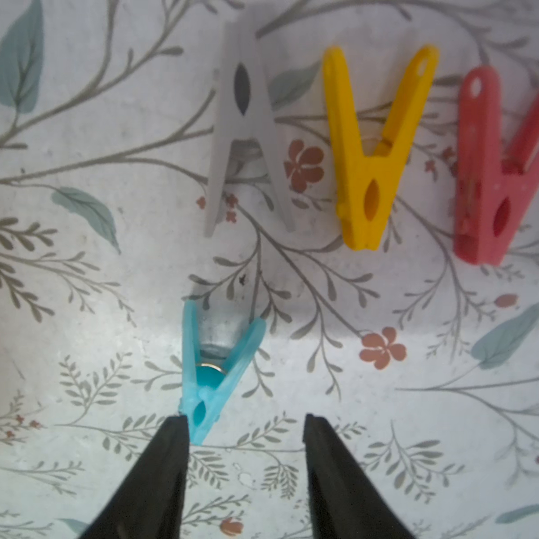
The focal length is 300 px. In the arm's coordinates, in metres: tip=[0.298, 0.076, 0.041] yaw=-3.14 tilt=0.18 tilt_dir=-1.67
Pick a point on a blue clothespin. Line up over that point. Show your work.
Blue clothespin: pixel (210, 382)
Spot straight below the gripper: (245, 371)
Offset right in the image ≈ -0.013 m
Offset up in the image ≈ 0.004 m
Image right, in the arm's axes = (cos(yaw), sin(yaw)) = (cos(-3.14), sin(-3.14)) = (-1.000, -0.002)
Image up, in the arm's axes = (-sin(yaw), cos(yaw)) = (0.002, -1.000)
Move = offset right · image right + offset up · image up = -0.013 · (-1.000, -0.002) + 0.004 · (0.002, -1.000) = (0.013, -0.004) m
New position = tip + move = (0.298, 0.076) + (0.013, -0.004) = (0.311, 0.072) m
Distance to move = √(0.013² + (-0.004)²) = 0.014 m
Already lined up (within 0.02 m)? 0.014 < 0.02, so yes
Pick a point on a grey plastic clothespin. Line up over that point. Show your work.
Grey plastic clothespin: pixel (244, 120)
Spot straight below the gripper: (245, 371)
Offset right in the image ≈ -0.001 m
Offset up in the image ≈ 0.087 m
Image right, in the arm's axes = (cos(yaw), sin(yaw)) = (cos(-3.14), sin(-3.14)) = (-1.000, -0.002)
Image up, in the arm's axes = (-sin(yaw), cos(yaw)) = (0.002, -1.000)
Move = offset right · image right + offset up · image up = -0.001 · (-1.000, -0.002) + 0.087 · (0.002, -1.000) = (0.001, -0.087) m
New position = tip + move = (0.298, 0.076) + (0.001, -0.087) = (0.299, -0.011) m
Distance to move = √(0.001² + (-0.087)²) = 0.087 m
Already lined up (within 0.02 m)? 0.087 ≥ 0.02, so no
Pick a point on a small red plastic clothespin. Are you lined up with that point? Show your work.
Small red plastic clothespin: pixel (501, 176)
Spot straight below the gripper: (245, 371)
Offset right in the image ≈ 0.077 m
Offset up in the image ≈ 0.074 m
Image right, in the arm's axes = (cos(yaw), sin(yaw)) = (cos(-3.14), sin(-3.14)) = (-1.000, -0.002)
Image up, in the arm's axes = (-sin(yaw), cos(yaw)) = (0.002, -1.000)
Move = offset right · image right + offset up · image up = 0.077 · (-1.000, -0.002) + 0.074 · (0.002, -1.000) = (-0.077, -0.074) m
New position = tip + move = (0.298, 0.076) + (-0.077, -0.074) = (0.221, 0.002) m
Distance to move = √((-0.077)² + (-0.074)²) = 0.107 m
Lined up (within 0.02 m)? 0.107 ≥ 0.02, so no
